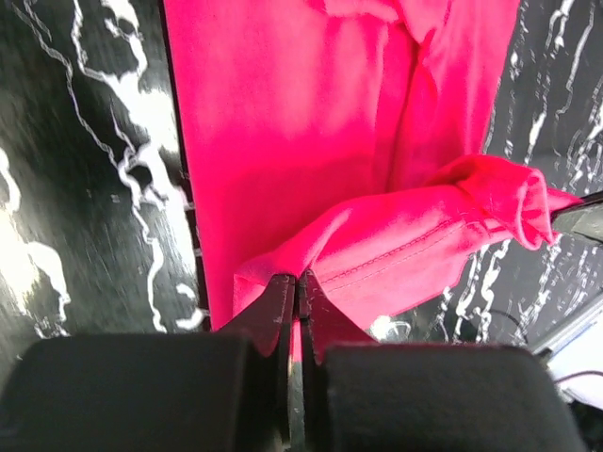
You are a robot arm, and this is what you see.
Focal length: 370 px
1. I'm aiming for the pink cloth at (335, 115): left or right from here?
right
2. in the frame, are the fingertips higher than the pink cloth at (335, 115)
no
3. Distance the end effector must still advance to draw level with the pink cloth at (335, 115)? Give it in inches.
3.6 inches
